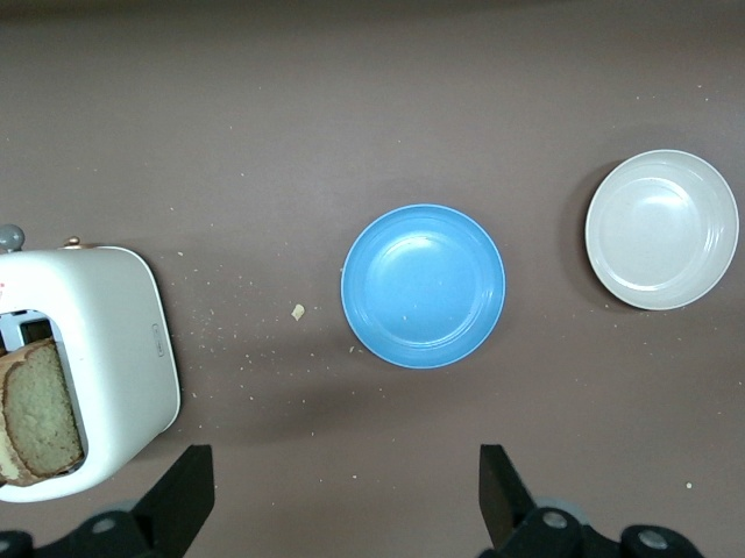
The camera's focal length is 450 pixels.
Operator: How much is the width of the blue plate? Use centimeters. No need to be exact.
Robot: 20 cm
Operator: Work out which of the blue plate and the toaster is closer to the camera.
Robot: the toaster
Operator: Could you tell me how far apart the toaster at (105, 359) and the blue plate at (423, 285) really are? Use centimeters. No need to be exact.
Robot: 34 cm
